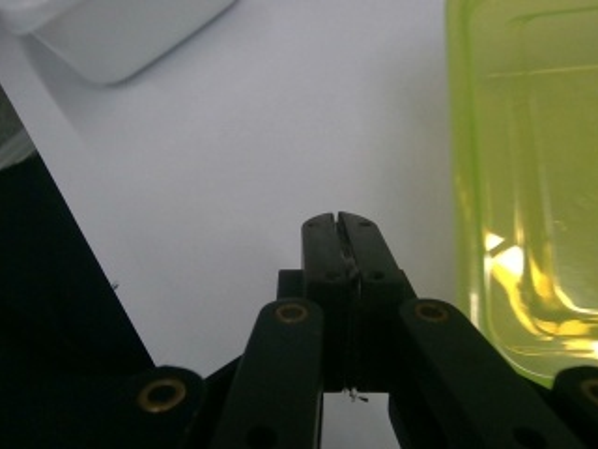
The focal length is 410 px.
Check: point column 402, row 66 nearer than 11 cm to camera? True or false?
false
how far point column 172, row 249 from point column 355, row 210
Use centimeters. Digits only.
9.0
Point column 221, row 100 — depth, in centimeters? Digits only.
21.9
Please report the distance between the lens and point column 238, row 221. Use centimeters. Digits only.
19.3
